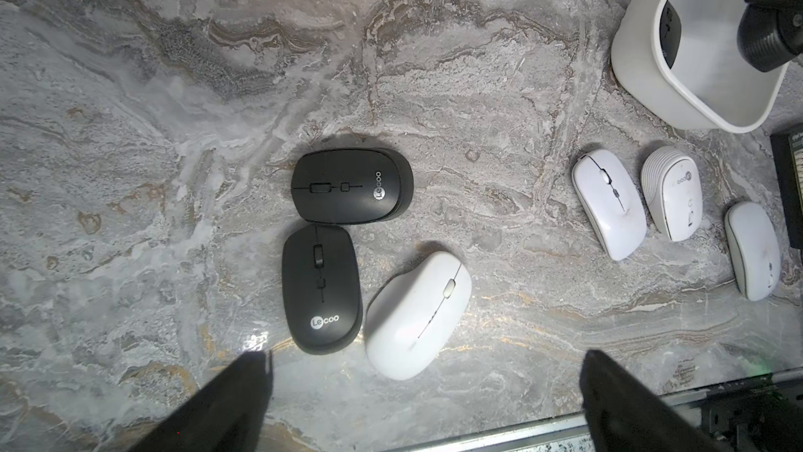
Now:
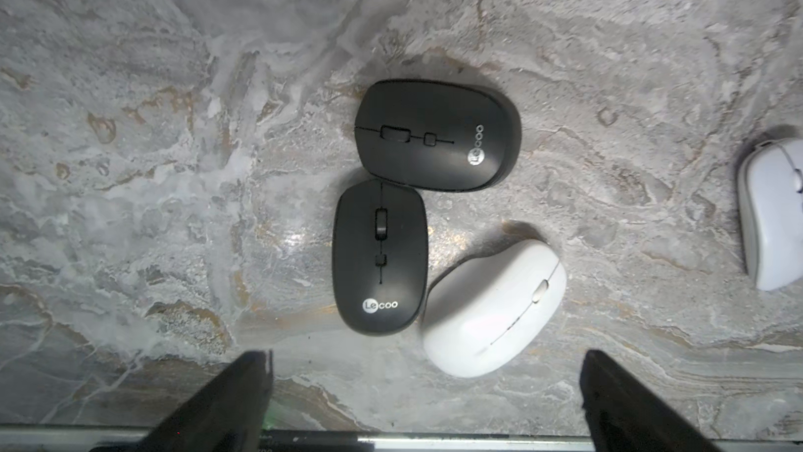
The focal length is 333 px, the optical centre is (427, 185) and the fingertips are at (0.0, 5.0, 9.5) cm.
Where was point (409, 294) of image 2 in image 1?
[347, 309]
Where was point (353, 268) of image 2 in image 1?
[300, 294]
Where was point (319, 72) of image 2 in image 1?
[261, 155]
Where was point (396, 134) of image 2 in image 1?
[321, 188]
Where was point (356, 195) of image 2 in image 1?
[297, 238]
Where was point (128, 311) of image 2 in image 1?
[103, 381]
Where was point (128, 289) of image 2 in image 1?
[103, 360]
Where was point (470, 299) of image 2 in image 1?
[396, 305]
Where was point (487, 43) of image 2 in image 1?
[379, 120]
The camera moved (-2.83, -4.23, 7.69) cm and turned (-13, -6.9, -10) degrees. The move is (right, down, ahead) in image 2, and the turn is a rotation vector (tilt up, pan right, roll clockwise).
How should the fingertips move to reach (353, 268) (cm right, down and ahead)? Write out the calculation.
Same point in image 1: (300, 294)
Lens distortion: small
Corrected for the turn = (300, 294) rotated by (13, 6.9, 10) degrees = (339, 194)
Parallax in y = 194 − 268 = -74 px
Pixels from centre = 194 − 185 = 9 px
Depth = (focal length × move down − pixels from centre × move ahead) / parallax = (333 × (-4.23) − 9 × 7.69) / (-74) = (-1408.59 − 69.21) / (-74) = -1477.8 / (-74) = 20.0 cm
Right of the camera ≈ -4.4 cm
Down from the camera ≈ 4.7 cm
From the fingertips = (right, down, depth) − fingertips = (-4.4, 4.7, 20.0) − (0.0, 5.0, 9.5) = (-4.4, -0.3, 10.5) cm
If I closed now, would that point be between the fingertips? no
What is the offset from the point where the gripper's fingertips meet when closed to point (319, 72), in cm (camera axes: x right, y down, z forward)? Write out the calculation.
Same point in image 1: (261, 155)
Lens distortion: small, but non-square pixels can throw off triangulation
Estimated depth ≈ 19.2 cm
Right of the camera ≈ -6.2 cm
Down from the camera ≈ -6.1 cm
From the fingertips = (right, down, depth) − fingertips = (-6.2, -6.1, 19.2) − (0.0, 5.0, 9.5) = (-6.2, -11.1, 9.7) cm
If I closed now, would that point be between the fingertips? no
